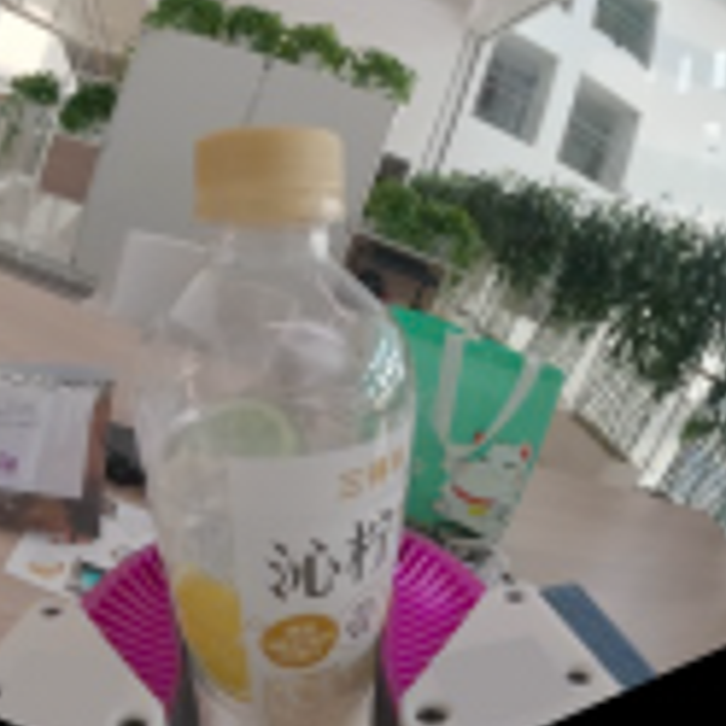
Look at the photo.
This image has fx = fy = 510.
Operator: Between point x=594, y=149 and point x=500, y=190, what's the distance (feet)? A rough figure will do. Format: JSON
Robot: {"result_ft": 7}
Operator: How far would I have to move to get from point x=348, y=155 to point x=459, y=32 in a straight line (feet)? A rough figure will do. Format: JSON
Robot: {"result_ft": 18}
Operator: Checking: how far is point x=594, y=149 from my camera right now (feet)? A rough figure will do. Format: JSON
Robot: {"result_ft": 18}
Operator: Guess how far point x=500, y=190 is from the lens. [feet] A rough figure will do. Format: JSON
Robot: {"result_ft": 15}
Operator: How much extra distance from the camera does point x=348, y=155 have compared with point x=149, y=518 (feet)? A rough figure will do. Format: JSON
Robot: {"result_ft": 7}
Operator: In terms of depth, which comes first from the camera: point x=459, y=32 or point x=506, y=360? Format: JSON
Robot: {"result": "point x=506, y=360"}
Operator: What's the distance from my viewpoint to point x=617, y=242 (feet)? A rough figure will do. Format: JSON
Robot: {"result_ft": 11}
